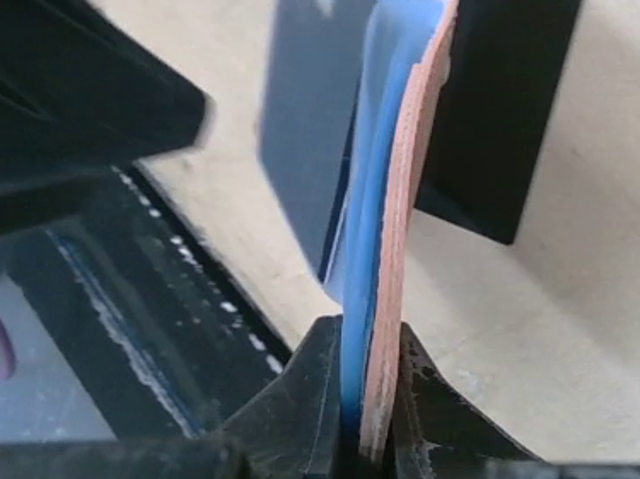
Q1. With the point at (618, 239) as zero, what's the depth of the point at (101, 425)?
A. 352 millimetres B. 171 millimetres C. 83 millimetres D. 40 millimetres
A1. B

Q2. How far into the scene is the point at (499, 401), counting from the camera?
A. 140 millimetres B. 248 millimetres C. 441 millimetres
A2. B

Q3. Give an estimate of the distance between the point at (101, 425) and the point at (499, 401).
A. 424 millimetres B. 116 millimetres C. 221 millimetres D. 60 millimetres
A3. C

Q4. How much larger is the depth of the point at (622, 183) than that of the point at (338, 365)?
A. 31 millimetres B. 56 millimetres C. 101 millimetres
A4. C

Q5. The point at (82, 346) or the point at (331, 213): which one is nearer the camera?
A. the point at (331, 213) B. the point at (82, 346)
A5. A

Q6. Please determine how far apart the point at (331, 213) and the point at (618, 239) are.
A. 93 millimetres B. 17 millimetres C. 30 millimetres D. 53 millimetres
A6. A

